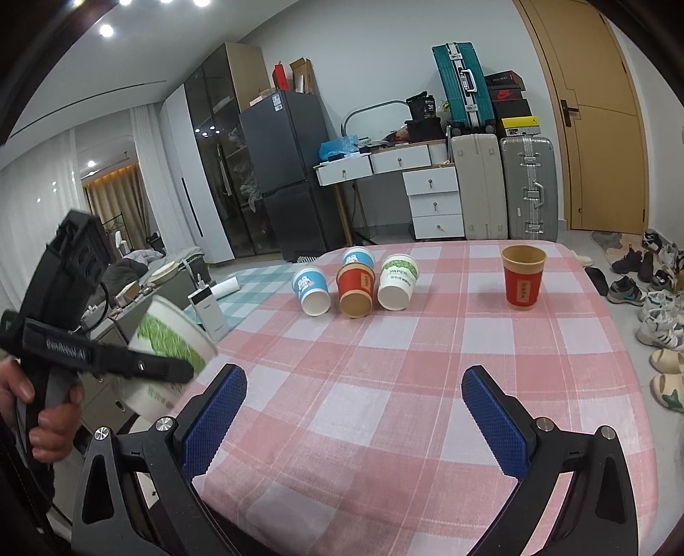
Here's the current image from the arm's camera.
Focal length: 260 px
> Length of the straight line joining the surface at <279, 295> and the surface at <359, 265> in cm? A rough figure will do.
24 cm
> How far would I have to move to get from the surface at <218, 89> to the surface at <227, 173> in a straight line in cm? A rough figure will do.
95 cm
> I need the depth offset of the surface at <227, 173> relative to the surface at <428, 88>, please. (in cm) A rough figure will do.
75 cm
> Quick one: depth of the surface at <359, 265> in cm? A rough figure will do.
48 cm
> Checking: how far is the surface at <428, 88> from the surface at <561, 346> in cm? A rough figure will do.
207 cm
> What distance separates the surface at <218, 89> from the camera in cm? A rough figure will do.
172 cm
> the depth at the surface at <279, 295> in cm? A rough figure will do.
62 cm
> What is the depth value of the surface at <561, 346> in cm? A rough figure will do.
26 cm
